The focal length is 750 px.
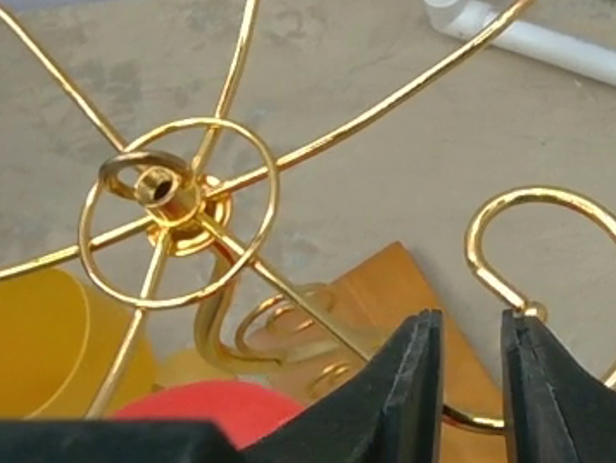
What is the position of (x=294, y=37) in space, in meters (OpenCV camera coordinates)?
(-0.011, -0.165, 0.646)

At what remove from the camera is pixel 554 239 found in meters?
0.497

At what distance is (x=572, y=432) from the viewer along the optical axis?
0.076 meters

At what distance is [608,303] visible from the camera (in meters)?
0.468

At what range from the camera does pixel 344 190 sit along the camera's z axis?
22.53 inches

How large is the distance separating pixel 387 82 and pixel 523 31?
0.383 ft

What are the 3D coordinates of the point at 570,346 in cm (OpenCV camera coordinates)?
(16.8, 7.6, 46.9)

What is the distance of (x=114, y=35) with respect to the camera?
0.719 m

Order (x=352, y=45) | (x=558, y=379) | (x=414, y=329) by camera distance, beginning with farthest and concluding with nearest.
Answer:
(x=352, y=45)
(x=414, y=329)
(x=558, y=379)

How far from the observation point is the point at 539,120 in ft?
1.752

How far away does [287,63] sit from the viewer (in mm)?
638

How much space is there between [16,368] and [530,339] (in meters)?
0.381

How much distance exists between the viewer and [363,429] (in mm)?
83

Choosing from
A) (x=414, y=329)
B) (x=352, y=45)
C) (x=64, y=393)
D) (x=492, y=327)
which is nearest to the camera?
(x=414, y=329)

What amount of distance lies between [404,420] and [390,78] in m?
0.532

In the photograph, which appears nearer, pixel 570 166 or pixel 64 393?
pixel 64 393

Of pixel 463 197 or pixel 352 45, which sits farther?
pixel 352 45

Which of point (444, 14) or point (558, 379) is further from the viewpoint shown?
point (444, 14)

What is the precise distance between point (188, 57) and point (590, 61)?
0.347m

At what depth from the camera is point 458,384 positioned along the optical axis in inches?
18.43

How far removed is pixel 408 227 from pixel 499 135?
0.317 ft

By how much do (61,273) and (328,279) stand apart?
0.189 meters

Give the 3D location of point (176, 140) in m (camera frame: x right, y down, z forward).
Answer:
(-0.103, -0.075, 0.648)
